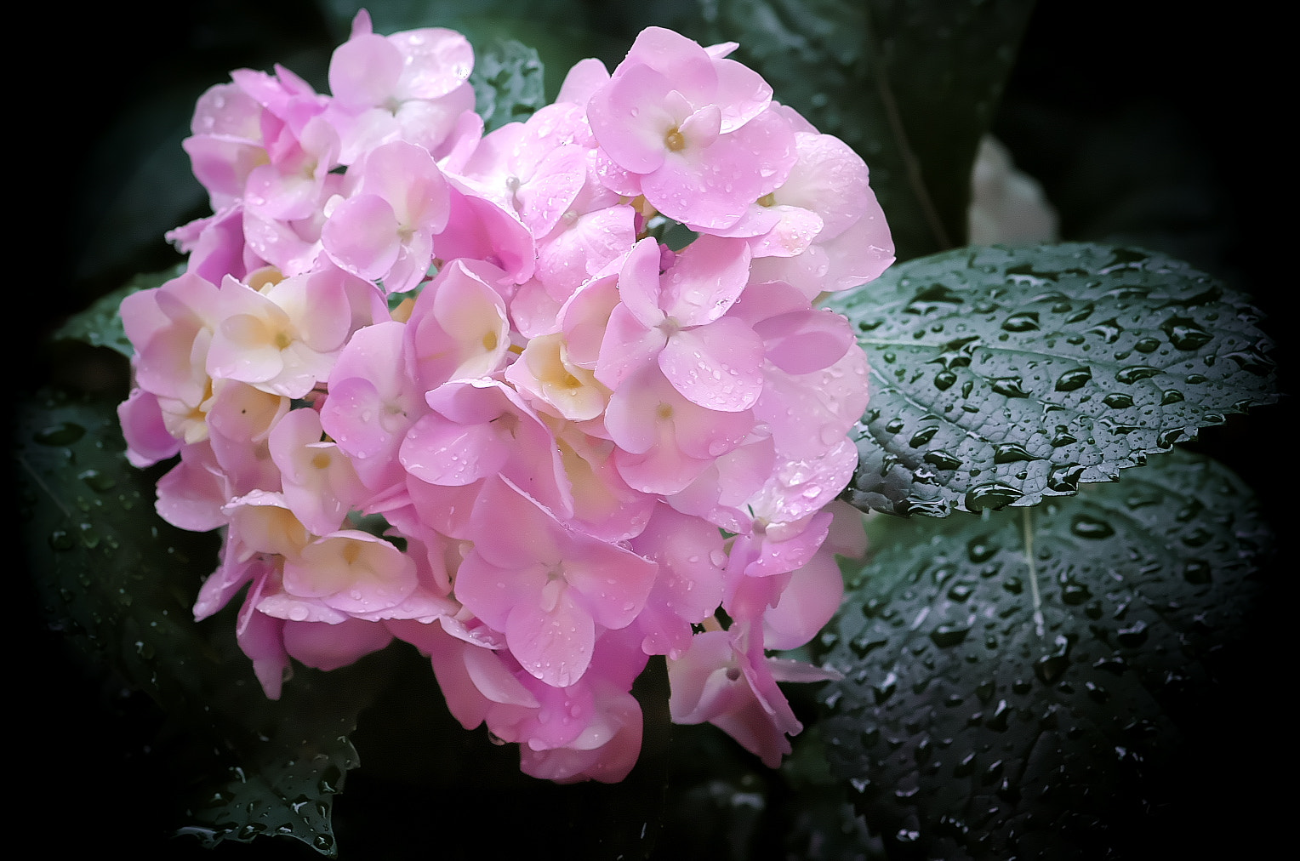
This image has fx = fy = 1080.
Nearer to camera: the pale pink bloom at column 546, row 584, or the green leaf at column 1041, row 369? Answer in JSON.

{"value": "pale pink bloom"}

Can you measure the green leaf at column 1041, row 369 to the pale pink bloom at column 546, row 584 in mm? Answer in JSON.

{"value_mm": 123}

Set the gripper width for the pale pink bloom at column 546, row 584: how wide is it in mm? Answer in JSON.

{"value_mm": 31}

